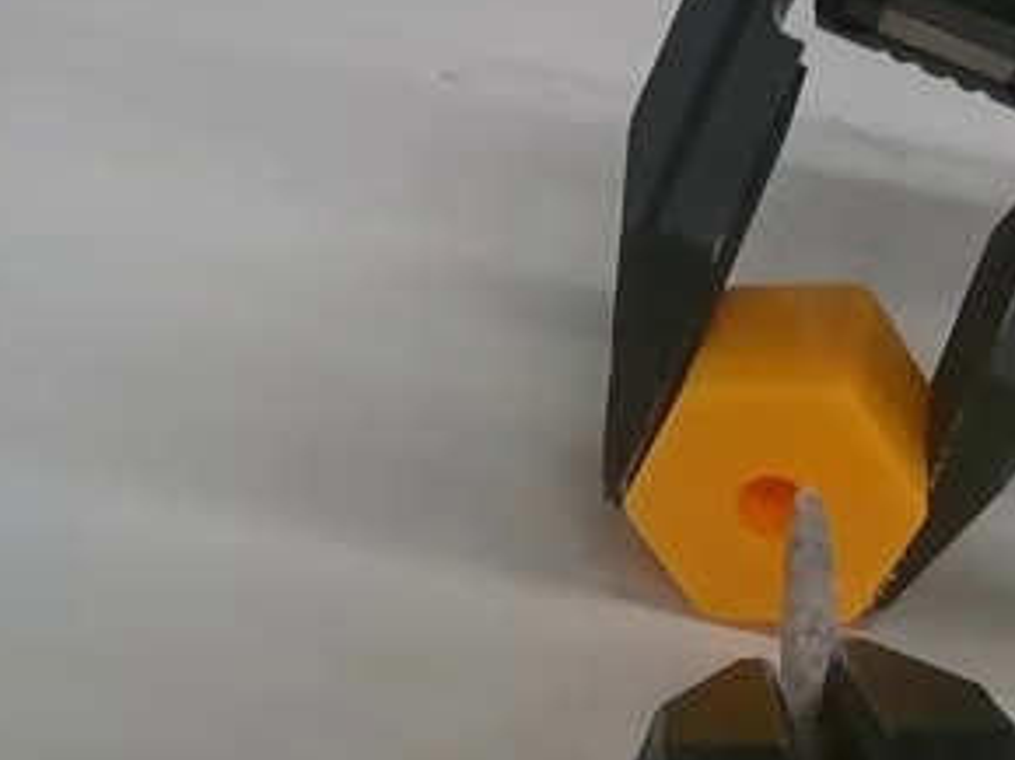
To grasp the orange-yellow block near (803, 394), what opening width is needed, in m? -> ~0.028 metres.
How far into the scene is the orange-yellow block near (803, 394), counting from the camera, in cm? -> ~13.6 centimetres.
